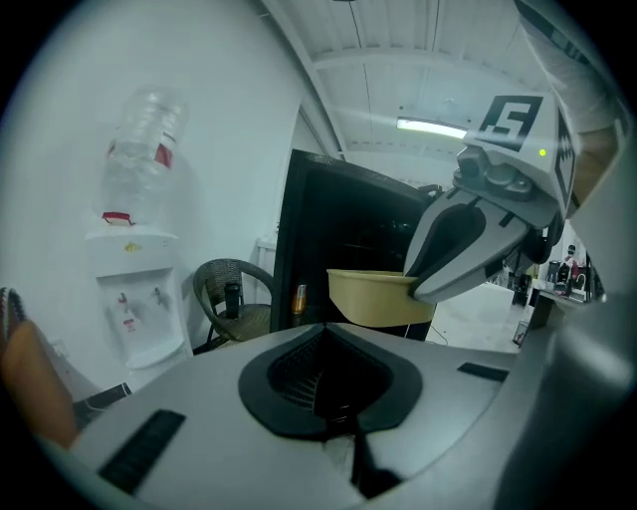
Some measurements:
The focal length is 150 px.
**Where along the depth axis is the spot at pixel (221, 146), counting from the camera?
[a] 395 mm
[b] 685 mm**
[b]

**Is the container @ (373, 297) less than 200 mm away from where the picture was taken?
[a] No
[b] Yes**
[b]

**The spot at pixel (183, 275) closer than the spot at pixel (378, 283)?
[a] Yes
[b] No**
[b]

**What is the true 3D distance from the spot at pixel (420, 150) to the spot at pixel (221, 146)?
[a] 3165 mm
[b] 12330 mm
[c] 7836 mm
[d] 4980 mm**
[a]

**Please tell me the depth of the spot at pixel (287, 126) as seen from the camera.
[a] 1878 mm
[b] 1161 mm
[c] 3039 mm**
[b]

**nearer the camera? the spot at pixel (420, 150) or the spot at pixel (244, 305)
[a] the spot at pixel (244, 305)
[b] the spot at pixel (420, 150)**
[a]

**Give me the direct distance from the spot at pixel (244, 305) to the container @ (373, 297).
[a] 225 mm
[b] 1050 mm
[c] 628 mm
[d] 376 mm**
[b]

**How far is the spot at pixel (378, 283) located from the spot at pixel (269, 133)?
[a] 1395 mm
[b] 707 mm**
[a]

